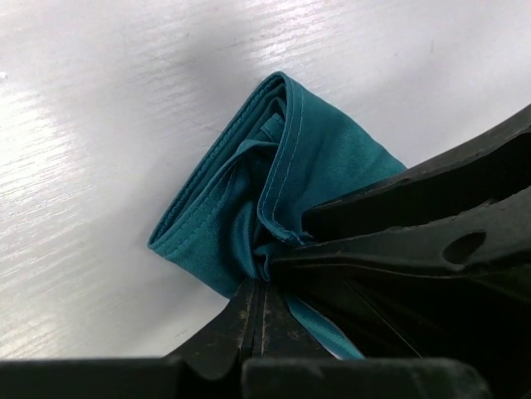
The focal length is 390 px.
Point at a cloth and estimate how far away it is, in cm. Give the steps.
Location: (290, 153)
Opposite edges: (208, 283), (343, 112)
Span in pixels = √((343 − 208)² + (283 − 112)²) = 218 px
Real span ≈ 8.5 cm
Distance from the camera = focal length × real span ÷ span in pixels = 390 × 8.5 ÷ 218 = 15.2 cm
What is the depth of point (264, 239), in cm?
14.6
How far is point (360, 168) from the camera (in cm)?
16.4
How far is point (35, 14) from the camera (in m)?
0.126
